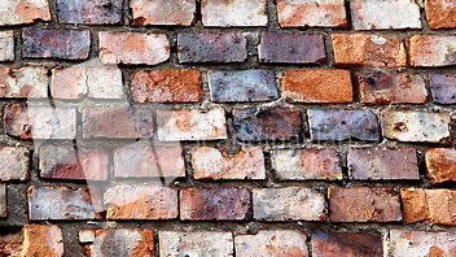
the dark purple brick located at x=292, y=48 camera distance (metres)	1.80
